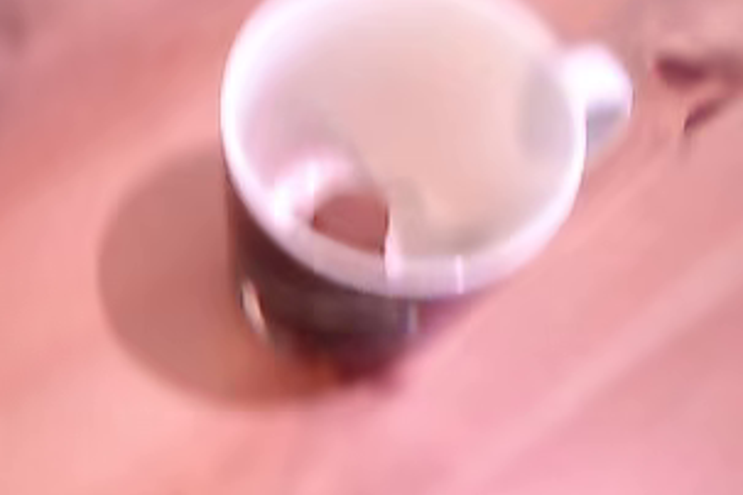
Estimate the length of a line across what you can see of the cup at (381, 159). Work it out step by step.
Real size ≈ 7.7 cm
Endpoints: (229, 63), (534, 256)
Size in the image = √((534 − 229)² + (256 − 63)²) = 361 px
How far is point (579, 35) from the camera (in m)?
0.347
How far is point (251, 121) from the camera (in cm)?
25.0
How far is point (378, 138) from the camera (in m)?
0.300
